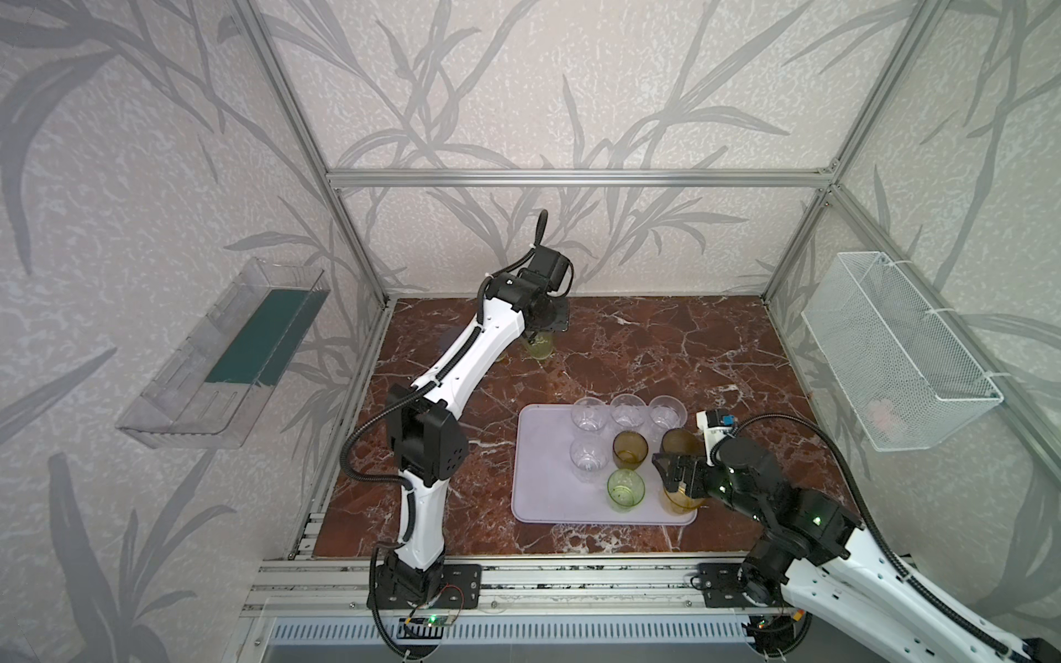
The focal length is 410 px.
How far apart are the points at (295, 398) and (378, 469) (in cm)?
23.7
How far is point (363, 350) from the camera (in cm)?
117.7
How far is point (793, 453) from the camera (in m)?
0.925
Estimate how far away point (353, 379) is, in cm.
111.2
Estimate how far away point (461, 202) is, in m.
1.042
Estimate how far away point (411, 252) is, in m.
1.160
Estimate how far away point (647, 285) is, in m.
1.263
